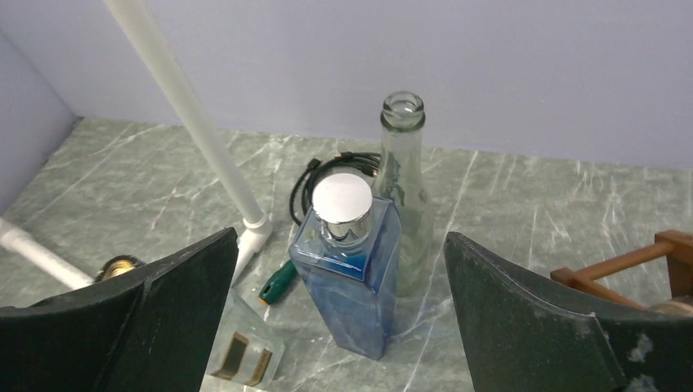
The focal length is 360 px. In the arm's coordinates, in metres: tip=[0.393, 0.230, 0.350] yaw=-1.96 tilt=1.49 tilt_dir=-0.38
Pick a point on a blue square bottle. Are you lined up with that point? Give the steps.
Blue square bottle: pixel (351, 278)
Spot straight below the gripper: (378, 372)
Error right in the picture ≈ -0.002 m
Error up in the picture ≈ 0.010 m
Picture right, in the arm's axes = (cos(yaw), sin(yaw)) = (cos(-1.96), sin(-1.96)) = (-0.379, -0.925)
Picture up, in the arm's axes = (-sin(yaw), cos(yaw)) = (0.925, -0.379)
Move = error right * picture right + error up * picture up = -0.002 * (-0.379, -0.925) + 0.010 * (0.925, -0.379) = (0.010, -0.002) m
Target = tip + move = (0.393, 0.230) + (0.010, -0.002) = (0.403, 0.228) m
Length of the move = sqrt(0.010^2 + (-0.002)^2) = 0.010 m
Lined up (within 0.02 m)? 0.010 < 0.02, so yes
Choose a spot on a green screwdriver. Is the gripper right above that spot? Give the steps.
Green screwdriver: pixel (278, 282)
Spot straight below the gripper: (378, 372)
Error right in the picture ≈ -0.128 m
Error up in the picture ≈ 0.106 m
Picture right, in the arm's axes = (cos(yaw), sin(yaw)) = (cos(-1.96), sin(-1.96)) = (-0.379, -0.925)
Picture up, in the arm's axes = (-sin(yaw), cos(yaw)) = (0.925, -0.379)
Move = error right * picture right + error up * picture up = -0.128 * (-0.379, -0.925) + 0.106 * (0.925, -0.379) = (0.147, 0.078) m
Target = tip + move = (0.393, 0.230) + (0.147, 0.078) = (0.540, 0.308) m
Length of the move = sqrt(0.147^2 + 0.078^2) = 0.166 m
Lined up (within 0.02 m)? 0.166 >= 0.02, so no
